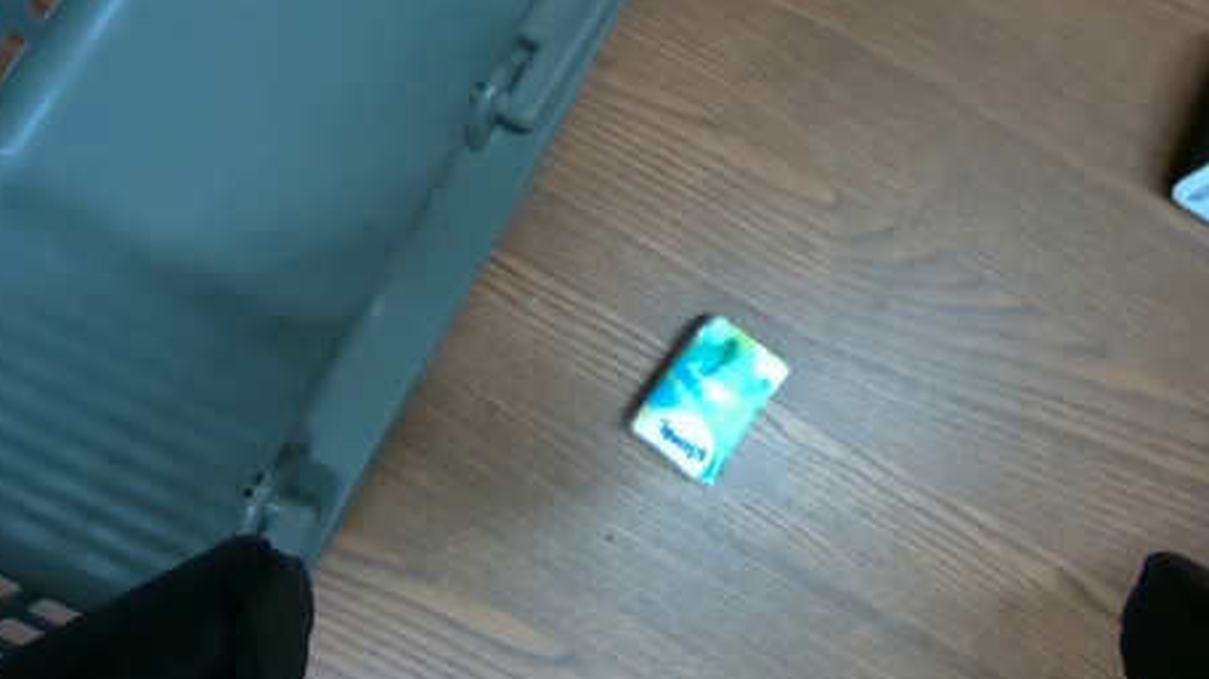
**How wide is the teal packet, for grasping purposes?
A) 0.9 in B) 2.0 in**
B) 2.0 in

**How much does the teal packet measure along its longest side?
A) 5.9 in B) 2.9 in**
B) 2.9 in

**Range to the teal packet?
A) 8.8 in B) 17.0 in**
B) 17.0 in

